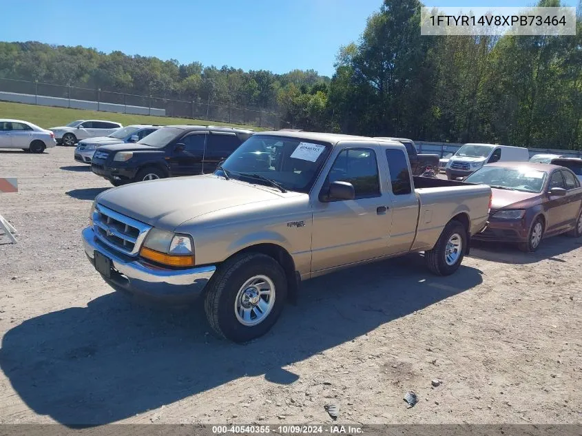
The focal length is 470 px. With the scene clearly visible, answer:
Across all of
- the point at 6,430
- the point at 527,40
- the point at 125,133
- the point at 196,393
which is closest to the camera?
the point at 6,430

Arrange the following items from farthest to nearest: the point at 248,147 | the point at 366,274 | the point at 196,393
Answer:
the point at 366,274 → the point at 248,147 → the point at 196,393

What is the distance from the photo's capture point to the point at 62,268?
5980 millimetres

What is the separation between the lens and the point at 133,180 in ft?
36.8

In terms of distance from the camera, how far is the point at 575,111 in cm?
3294

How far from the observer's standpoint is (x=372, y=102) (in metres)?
39.9

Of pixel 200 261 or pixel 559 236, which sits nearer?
pixel 200 261

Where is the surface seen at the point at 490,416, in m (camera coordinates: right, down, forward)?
(1.52, 1.50, 3.54)

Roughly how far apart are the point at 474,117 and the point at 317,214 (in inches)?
1411

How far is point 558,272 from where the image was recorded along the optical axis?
7637 mm

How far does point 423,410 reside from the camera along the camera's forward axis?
356cm

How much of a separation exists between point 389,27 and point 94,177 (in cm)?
3070

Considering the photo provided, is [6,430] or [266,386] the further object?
[266,386]

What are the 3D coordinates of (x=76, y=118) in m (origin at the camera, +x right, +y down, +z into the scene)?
(-17.98, -8.38, 39.19)

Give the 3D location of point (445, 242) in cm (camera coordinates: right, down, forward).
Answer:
(223, 36, 671)

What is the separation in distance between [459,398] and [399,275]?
3212 mm

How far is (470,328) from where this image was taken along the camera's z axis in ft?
16.8

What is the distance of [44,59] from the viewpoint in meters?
78.5

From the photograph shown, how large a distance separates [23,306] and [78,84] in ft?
270

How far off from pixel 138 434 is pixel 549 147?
3811 cm

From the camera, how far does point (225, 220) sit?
4.05 meters

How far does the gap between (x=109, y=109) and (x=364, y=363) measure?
5324 centimetres

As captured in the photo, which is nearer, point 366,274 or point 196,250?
point 196,250
